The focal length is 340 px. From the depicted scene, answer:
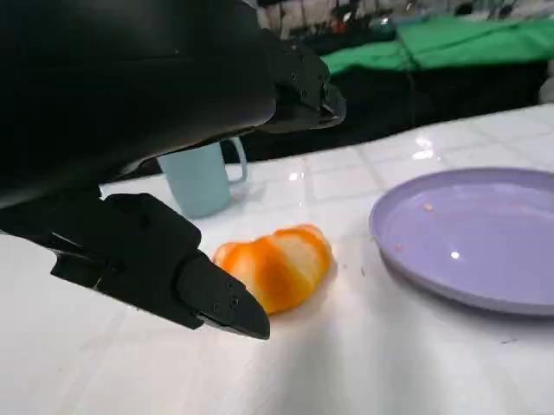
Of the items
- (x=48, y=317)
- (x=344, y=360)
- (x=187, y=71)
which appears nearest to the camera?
(x=187, y=71)

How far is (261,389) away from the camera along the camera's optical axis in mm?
208

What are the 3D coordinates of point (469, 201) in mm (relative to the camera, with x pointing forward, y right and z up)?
(336, 187, 8)

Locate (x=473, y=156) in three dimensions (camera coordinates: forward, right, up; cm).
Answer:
(44.1, 25.1, 6.8)

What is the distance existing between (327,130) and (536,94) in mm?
435

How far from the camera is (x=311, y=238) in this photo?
0.279 m

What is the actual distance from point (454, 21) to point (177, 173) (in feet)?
3.456

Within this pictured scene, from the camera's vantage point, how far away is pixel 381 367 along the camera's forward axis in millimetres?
206

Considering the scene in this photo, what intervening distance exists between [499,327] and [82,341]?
1.005 ft

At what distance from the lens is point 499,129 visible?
507 mm

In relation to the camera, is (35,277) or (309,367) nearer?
(309,367)

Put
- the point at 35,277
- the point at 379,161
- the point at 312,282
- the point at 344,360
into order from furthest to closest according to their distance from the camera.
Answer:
the point at 379,161 > the point at 35,277 > the point at 312,282 > the point at 344,360

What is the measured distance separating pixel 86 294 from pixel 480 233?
370mm

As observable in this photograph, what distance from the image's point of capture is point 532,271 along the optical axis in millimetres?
246

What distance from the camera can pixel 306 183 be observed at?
466mm

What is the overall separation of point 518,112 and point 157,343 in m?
0.621

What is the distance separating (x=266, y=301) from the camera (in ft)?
0.795

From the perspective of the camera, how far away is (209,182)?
410 mm

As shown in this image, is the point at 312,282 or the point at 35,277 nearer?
the point at 312,282

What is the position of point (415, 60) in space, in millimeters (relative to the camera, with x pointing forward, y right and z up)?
(689, 273, 305)

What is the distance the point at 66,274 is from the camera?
0.269 ft

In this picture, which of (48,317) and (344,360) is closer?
(344,360)

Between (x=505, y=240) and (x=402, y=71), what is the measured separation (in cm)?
52.3
